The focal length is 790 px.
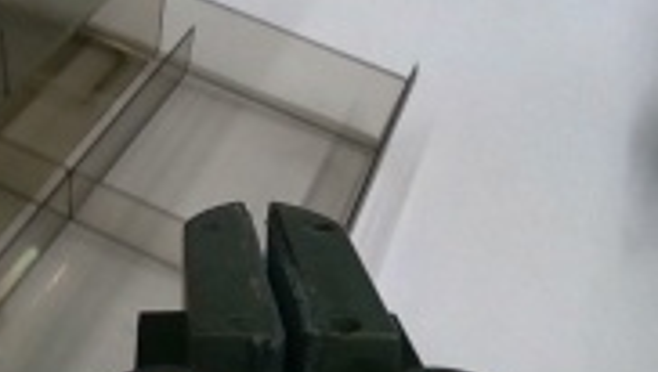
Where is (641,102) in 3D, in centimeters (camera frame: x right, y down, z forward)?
(10.6, -2.8, 29.6)

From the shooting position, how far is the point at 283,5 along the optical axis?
0.949 feet

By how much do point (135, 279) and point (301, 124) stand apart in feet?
0.26

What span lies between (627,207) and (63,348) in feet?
0.57

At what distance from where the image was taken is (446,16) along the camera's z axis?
30.7 centimetres

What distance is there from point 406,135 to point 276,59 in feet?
0.16

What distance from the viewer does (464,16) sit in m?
0.31

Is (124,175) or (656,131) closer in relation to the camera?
(124,175)

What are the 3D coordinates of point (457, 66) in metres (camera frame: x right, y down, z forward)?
(0.042, -0.041, 0.286)

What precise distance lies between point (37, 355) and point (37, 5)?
0.08 metres

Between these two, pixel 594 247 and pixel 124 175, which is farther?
pixel 594 247

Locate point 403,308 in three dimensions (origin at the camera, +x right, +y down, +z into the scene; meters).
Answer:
(0.018, 0.031, 0.205)

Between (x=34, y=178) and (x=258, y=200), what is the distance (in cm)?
6.2

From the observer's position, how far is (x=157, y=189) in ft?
0.69

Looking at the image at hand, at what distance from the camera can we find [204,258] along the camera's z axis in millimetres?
91

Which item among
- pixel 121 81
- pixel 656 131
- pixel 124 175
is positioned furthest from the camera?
pixel 656 131

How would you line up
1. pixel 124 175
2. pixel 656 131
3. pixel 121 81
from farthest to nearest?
pixel 656 131
pixel 121 81
pixel 124 175

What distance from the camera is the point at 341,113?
239mm

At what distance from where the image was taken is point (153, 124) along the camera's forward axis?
0.23m

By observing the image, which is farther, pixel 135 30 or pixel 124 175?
pixel 135 30

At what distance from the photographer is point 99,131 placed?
0.728 ft

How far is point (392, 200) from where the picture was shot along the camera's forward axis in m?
0.23

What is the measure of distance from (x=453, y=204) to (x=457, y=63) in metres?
0.07
